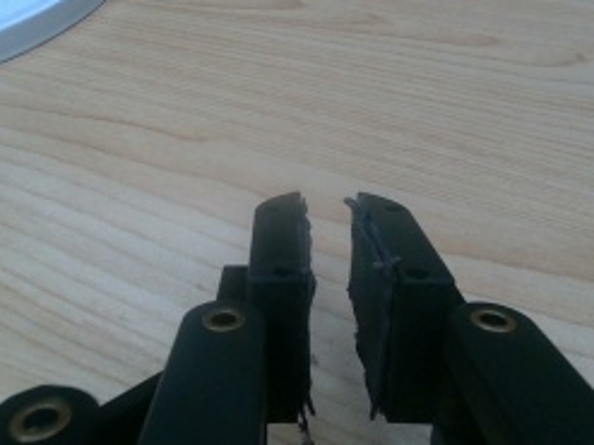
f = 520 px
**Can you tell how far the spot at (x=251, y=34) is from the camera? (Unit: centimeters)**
~21.7 centimeters

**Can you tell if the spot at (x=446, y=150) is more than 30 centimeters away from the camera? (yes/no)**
no

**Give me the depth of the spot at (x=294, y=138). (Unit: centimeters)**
~17.9 centimeters

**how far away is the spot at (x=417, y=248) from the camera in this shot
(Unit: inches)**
~3.3 inches

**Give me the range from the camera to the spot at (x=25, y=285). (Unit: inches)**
~5.6 inches

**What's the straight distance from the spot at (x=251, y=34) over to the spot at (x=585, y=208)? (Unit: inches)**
~5.6 inches

